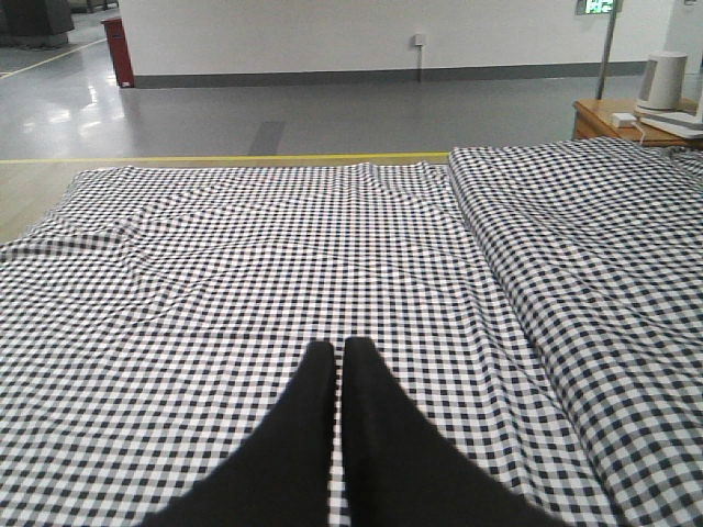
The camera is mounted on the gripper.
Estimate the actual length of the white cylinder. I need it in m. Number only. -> 0.18
